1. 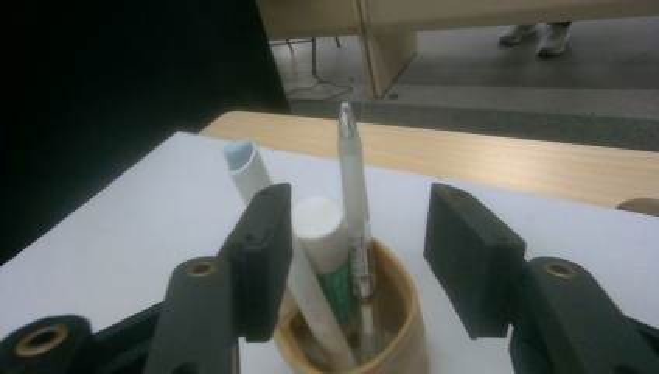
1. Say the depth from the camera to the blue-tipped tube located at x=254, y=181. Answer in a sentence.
The distance between the lens and the blue-tipped tube located at x=254, y=181 is 0.10 m.
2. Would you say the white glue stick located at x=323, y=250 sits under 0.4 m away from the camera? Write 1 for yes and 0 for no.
1
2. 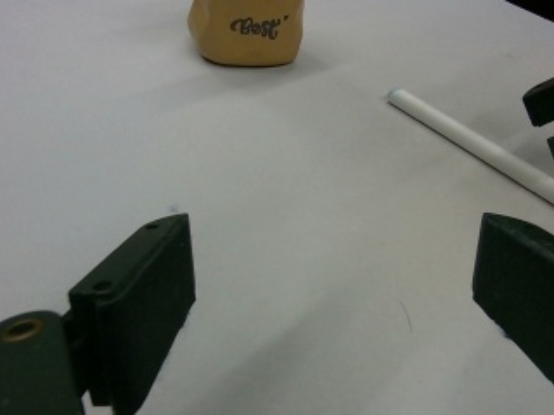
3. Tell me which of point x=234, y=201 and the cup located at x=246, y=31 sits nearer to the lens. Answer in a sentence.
Measured from the camera, the closer of point x=234, y=201 and the cup located at x=246, y=31 is point x=234, y=201.
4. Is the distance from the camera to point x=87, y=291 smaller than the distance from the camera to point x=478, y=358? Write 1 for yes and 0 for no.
1
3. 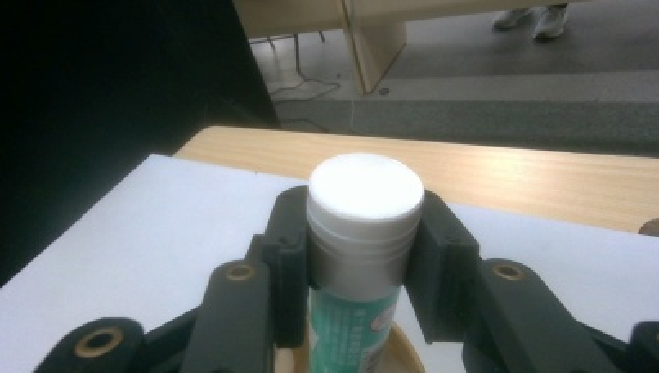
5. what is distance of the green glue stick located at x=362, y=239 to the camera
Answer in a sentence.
The distance between the lens and the green glue stick located at x=362, y=239 is 0.08 m.
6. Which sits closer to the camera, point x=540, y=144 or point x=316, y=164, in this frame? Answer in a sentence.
Comparing point x=540, y=144 and point x=316, y=164, the smaller distance from the camera belongs to point x=316, y=164.
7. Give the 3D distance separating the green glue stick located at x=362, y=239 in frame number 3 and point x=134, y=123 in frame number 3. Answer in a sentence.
Point x=134, y=123 in frame number 3 lies at a distance from the green glue stick located at x=362, y=239 in frame number 3 of about 1.10 m.
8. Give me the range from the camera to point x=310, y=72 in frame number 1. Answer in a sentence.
Measured from the camera, point x=310, y=72 in frame number 1 is 2.25 m away.
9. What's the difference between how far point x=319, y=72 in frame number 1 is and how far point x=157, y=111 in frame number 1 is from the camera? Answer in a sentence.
Relative to the camera, point x=319, y=72 in frame number 1 is deeper than point x=157, y=111 in frame number 1 by 1.18 m.
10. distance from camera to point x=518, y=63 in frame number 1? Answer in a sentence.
Point x=518, y=63 in frame number 1 sits 1.72 m from the camera.
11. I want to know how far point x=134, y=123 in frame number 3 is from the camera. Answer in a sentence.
Point x=134, y=123 in frame number 3 is at a depth of 1.00 m.
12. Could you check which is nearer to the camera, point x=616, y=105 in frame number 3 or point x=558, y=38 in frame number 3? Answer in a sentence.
The nearer to the camera, of point x=616, y=105 in frame number 3 and point x=558, y=38 in frame number 3, is point x=616, y=105 in frame number 3.
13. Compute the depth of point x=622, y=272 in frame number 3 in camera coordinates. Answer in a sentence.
Point x=622, y=272 in frame number 3 sits 0.21 m from the camera.
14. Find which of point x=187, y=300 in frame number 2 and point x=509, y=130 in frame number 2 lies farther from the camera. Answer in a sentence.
Checking point x=187, y=300 in frame number 2 against point x=509, y=130 in frame number 2, the farther from the camera turns out to be point x=509, y=130 in frame number 2.
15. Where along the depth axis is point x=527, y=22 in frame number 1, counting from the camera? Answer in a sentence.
Along the camera's viewing axis, point x=527, y=22 in frame number 1 is 1.32 m out.
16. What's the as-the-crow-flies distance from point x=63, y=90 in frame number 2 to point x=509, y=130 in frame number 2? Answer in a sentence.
Measured point to point, point x=63, y=90 in frame number 2 and point x=509, y=130 in frame number 2 are 0.31 m apart.
